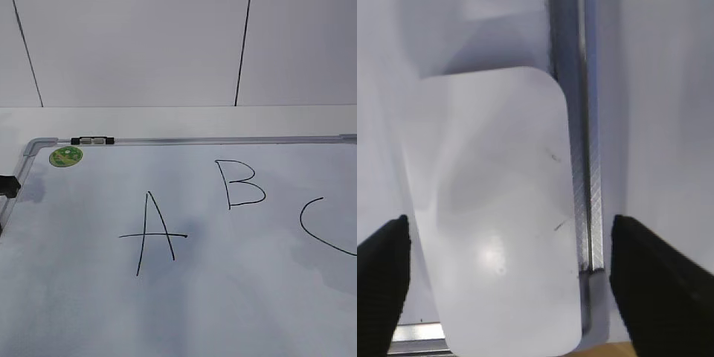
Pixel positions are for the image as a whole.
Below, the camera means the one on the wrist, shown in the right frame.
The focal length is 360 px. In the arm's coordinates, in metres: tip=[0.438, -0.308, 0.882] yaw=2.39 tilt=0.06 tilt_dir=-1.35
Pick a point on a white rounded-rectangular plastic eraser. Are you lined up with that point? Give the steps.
White rounded-rectangular plastic eraser: pixel (499, 216)
Where the gripper would land: (509, 212)
Offset right in the picture ≈ -0.004 m
Offset up in the picture ≈ -0.001 m
Picture right, in the arm's axes = (cos(yaw), sin(yaw)) = (cos(2.39), sin(2.39)) = (-0.731, 0.683)
Picture up, in the arm's axes = (-sin(yaw), cos(yaw)) = (-0.683, -0.731)
Move = offset right × picture right + offset up × picture up = -0.004 × (-0.731, 0.683) + (-0.001) × (-0.683, -0.731) = (0.004, -0.002) m
Goal = tip + move = (0.438, -0.308) + (0.004, -0.002) = (0.442, -0.310) m
Distance to move = √(0.004² + (-0.002)²) = 0.004 m
Lined up (within 0.02 m)? 0.004 < 0.02, so yes
